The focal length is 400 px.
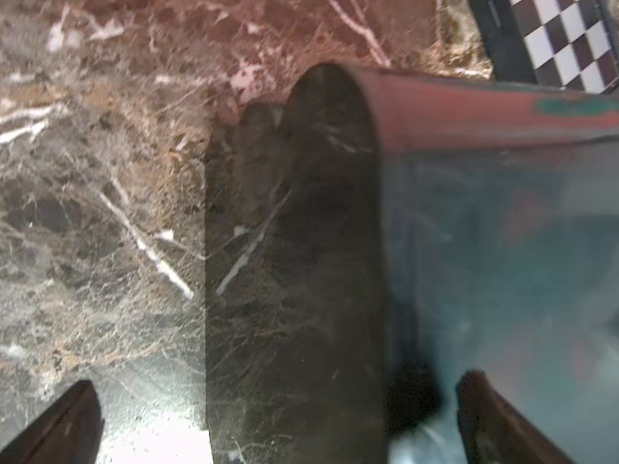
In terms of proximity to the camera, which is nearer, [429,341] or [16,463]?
[16,463]

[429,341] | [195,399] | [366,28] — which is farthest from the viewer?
[366,28]

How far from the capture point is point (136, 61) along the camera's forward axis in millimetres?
230

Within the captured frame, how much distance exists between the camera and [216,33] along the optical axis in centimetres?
25.2

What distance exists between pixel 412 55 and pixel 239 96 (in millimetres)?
157

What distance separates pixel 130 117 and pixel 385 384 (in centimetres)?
20.9

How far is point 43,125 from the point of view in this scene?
212 millimetres

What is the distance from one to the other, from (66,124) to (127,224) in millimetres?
66

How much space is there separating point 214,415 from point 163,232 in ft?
0.388

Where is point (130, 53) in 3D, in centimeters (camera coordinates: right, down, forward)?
(-11.2, -10.5, 22.9)

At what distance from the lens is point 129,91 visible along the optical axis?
0.757 feet

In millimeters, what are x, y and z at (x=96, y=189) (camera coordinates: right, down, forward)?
(-129, -24, 228)

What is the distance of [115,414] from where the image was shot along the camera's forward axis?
0.807 ft

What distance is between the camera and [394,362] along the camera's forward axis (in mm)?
103

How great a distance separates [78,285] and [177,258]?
5.8cm

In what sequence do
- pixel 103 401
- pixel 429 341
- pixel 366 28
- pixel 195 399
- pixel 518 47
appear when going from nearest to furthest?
pixel 429 341 → pixel 103 401 → pixel 195 399 → pixel 366 28 → pixel 518 47

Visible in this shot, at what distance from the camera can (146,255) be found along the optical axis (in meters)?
0.245

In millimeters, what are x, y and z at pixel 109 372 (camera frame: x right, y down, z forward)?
(-121, 77, 242)

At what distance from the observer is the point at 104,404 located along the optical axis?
24.2 cm

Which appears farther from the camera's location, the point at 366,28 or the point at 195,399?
the point at 366,28

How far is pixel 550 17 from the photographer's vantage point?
1.134 feet

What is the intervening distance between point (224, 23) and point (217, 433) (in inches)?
10.08

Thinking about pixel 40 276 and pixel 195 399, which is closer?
pixel 40 276
